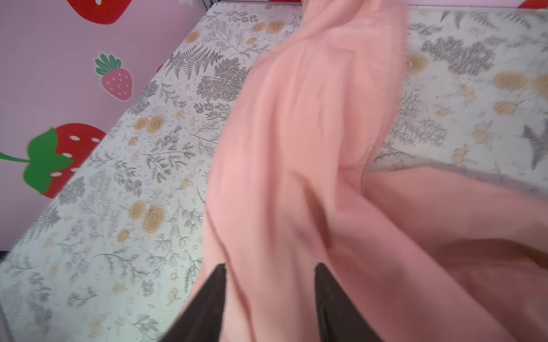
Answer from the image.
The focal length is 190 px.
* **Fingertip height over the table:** 13.4 centimeters
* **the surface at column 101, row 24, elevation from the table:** 9.9 centimeters
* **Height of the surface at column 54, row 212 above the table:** 0.0 centimeters
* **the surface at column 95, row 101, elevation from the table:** 2.4 centimeters
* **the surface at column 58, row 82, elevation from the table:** 8.5 centimeters
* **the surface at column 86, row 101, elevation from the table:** 3.5 centimeters
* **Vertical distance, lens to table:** 23.7 centimeters
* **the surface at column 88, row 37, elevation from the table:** 9.9 centimeters
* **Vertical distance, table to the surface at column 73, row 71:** 8.0 centimeters
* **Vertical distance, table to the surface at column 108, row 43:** 7.3 centimeters
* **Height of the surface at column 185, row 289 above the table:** 0.0 centimeters
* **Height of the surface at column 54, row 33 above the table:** 13.1 centimeters
